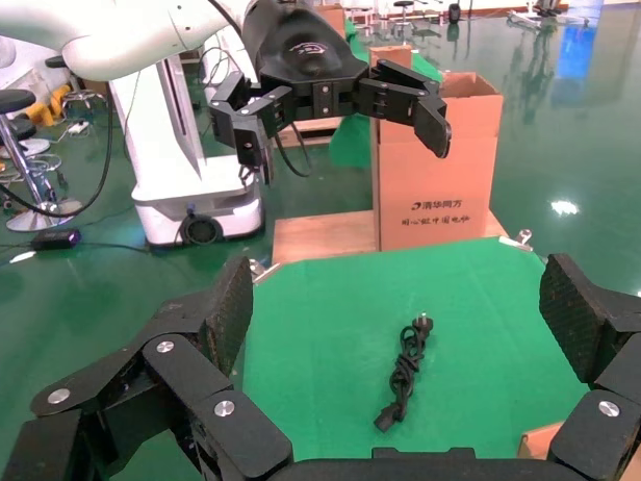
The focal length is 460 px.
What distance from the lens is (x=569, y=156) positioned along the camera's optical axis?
2.293m

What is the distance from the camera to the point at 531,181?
212.5cm

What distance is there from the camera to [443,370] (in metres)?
0.654

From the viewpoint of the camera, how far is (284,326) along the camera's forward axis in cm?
77.2

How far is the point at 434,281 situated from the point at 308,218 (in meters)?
1.442

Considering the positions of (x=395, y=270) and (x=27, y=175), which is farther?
(x=27, y=175)

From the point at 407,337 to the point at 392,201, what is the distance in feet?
2.742

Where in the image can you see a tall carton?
(434, 163)

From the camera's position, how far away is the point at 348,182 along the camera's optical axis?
100.00 inches

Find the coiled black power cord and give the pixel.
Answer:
(405, 371)

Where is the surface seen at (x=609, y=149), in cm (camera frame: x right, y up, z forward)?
(157.9, 50.0, 232.0)

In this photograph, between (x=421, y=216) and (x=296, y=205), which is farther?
(x=296, y=205)

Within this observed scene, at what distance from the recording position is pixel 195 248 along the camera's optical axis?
7.311ft

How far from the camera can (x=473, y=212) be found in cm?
150.9

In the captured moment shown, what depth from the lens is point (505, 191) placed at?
6.828ft

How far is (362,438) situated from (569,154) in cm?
226.9

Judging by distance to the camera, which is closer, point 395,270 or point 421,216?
point 395,270

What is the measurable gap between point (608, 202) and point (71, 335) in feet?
7.529

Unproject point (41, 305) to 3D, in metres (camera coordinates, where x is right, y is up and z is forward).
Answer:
(-1.142, -0.269, 1.991)
